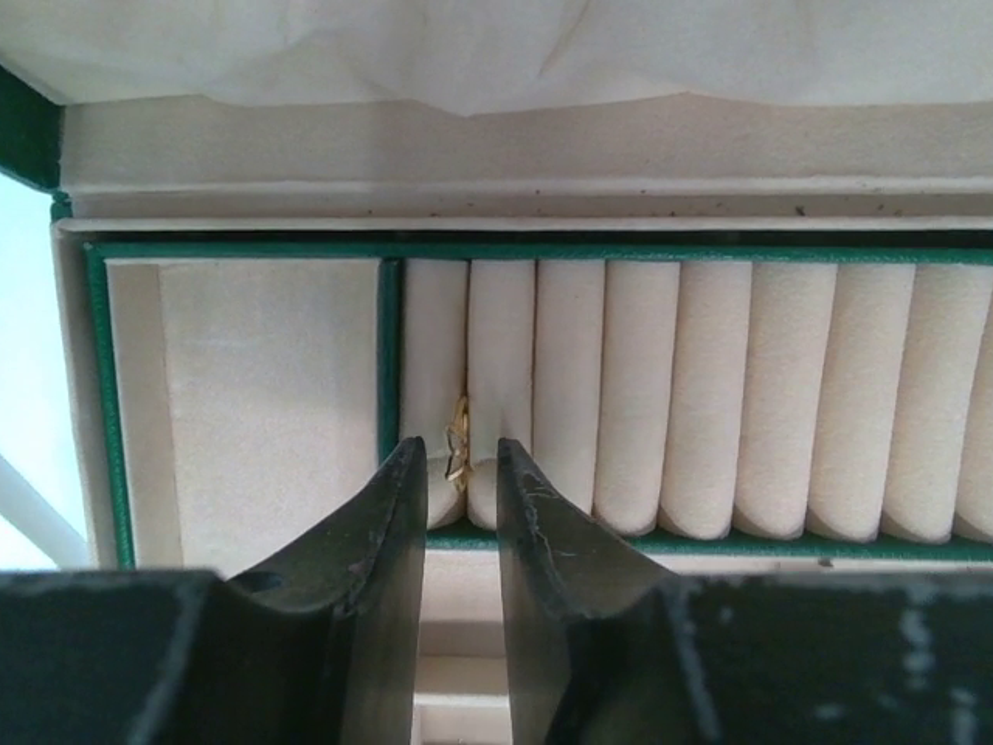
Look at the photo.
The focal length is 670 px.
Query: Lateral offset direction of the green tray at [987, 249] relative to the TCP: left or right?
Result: I'd say right.
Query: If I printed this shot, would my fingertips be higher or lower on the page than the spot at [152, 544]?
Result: The fingertips are higher in the shot.
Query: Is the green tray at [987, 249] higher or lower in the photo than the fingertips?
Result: In the photo, the green tray at [987, 249] appears higher than the fingertips.
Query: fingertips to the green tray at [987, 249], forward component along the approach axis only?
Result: Something like 1.0 inches.
